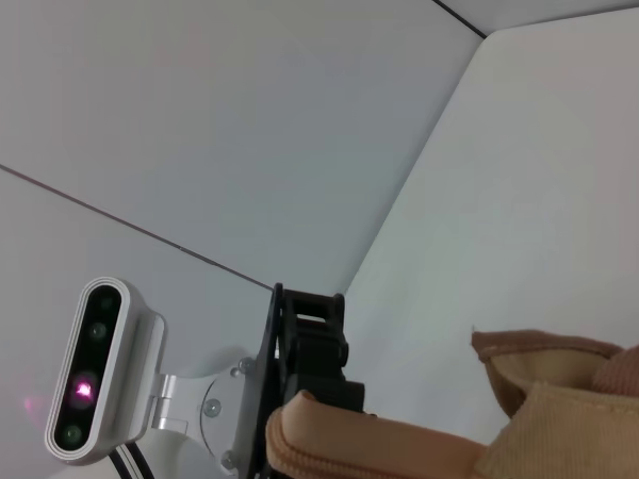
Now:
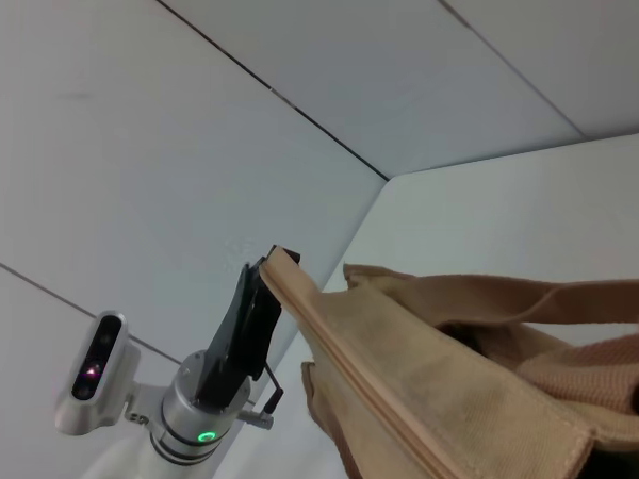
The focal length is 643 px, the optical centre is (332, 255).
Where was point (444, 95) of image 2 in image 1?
out of view
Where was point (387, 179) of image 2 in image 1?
[484, 36]
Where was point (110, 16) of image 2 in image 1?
out of view
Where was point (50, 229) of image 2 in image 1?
[78, 131]
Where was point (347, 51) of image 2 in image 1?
out of view
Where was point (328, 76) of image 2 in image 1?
out of view
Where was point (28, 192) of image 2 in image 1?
[45, 87]
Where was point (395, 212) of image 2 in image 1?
[497, 82]
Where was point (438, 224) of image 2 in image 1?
[564, 102]
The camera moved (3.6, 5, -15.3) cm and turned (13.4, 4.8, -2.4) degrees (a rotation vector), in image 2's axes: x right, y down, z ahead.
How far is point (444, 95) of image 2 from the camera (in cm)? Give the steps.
Match in image 1: out of view, so can't triangulate
Depth by eye ≈ 72.2 cm
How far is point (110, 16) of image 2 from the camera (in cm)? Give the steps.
Match in image 1: out of view, so can't triangulate
Depth by eye ≈ 84.3 cm
